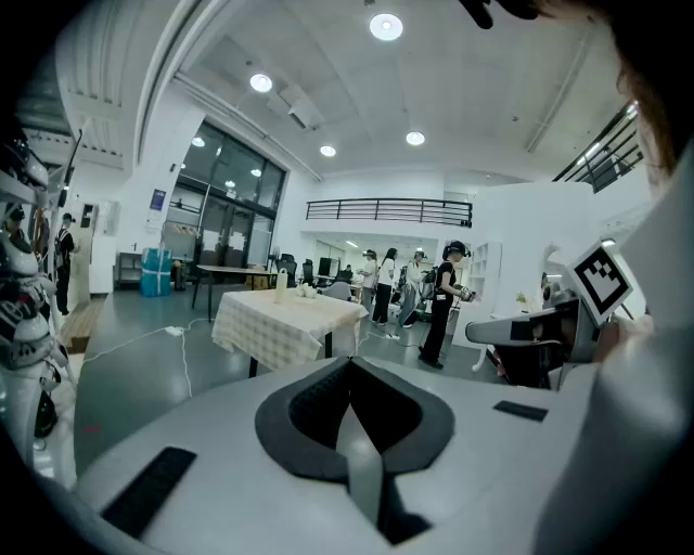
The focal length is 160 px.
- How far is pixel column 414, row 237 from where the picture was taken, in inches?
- About 189.9 in
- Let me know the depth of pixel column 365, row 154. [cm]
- About 486.8 cm
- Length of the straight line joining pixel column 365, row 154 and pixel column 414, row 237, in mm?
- About 3361 mm
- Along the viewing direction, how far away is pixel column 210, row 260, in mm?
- About 3748 mm
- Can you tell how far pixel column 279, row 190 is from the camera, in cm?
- About 546.1 cm
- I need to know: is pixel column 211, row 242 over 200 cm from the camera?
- Yep
